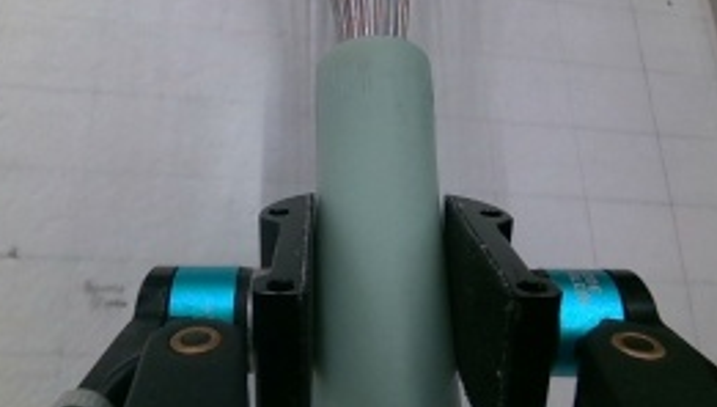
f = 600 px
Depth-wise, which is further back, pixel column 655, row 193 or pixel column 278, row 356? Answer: pixel column 655, row 193
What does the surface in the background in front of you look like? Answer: Pale, with faint grid lines
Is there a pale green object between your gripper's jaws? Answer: Yes, there is.
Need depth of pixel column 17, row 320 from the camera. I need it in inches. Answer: 4.5
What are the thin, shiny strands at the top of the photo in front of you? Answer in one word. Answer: Wires
